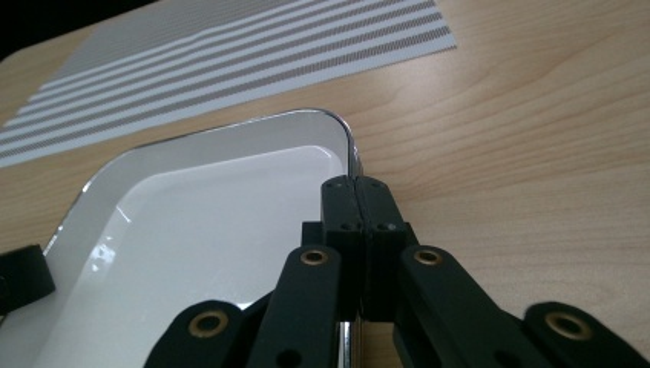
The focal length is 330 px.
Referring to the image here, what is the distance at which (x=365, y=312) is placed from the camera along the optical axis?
7.9 centimetres

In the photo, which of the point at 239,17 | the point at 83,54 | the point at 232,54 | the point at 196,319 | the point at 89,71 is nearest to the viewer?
the point at 196,319

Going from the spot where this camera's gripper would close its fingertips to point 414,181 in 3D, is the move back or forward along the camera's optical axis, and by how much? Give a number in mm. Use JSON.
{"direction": "forward", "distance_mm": 46}

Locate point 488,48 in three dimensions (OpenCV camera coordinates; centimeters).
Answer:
(9.9, -8.2, 20.1)

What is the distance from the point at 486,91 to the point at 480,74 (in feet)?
0.052

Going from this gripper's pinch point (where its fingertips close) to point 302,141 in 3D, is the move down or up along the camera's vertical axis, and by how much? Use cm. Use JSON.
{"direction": "up", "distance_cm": 3.0}

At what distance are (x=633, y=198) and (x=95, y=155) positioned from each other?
13.00 inches

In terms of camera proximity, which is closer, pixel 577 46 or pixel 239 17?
pixel 577 46

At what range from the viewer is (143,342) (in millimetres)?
138

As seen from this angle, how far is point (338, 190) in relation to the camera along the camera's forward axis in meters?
0.097

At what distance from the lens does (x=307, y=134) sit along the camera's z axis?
0.183m

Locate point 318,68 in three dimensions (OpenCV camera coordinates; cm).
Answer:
(-0.5, -8.4, 24.3)

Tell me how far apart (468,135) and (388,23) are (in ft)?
0.437

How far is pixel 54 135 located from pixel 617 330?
1.343ft

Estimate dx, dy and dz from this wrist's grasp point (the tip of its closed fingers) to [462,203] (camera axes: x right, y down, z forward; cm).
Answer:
(5.1, 0.2, 3.2)

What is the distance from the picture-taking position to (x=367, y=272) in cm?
7.8

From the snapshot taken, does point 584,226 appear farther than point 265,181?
No

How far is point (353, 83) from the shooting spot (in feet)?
0.721

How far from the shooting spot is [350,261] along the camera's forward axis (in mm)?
79

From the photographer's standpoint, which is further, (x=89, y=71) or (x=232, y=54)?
(x=89, y=71)

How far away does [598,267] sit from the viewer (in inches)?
4.47

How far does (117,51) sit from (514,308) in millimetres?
475

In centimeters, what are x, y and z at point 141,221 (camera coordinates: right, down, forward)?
(-10.6, 2.2, 19.3)

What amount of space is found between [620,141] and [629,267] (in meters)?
0.058

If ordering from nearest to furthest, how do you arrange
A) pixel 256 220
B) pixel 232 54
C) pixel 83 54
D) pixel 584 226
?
pixel 584 226, pixel 256 220, pixel 232 54, pixel 83 54

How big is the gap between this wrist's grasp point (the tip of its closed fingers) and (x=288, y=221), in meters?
0.058

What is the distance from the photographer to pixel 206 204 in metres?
0.186
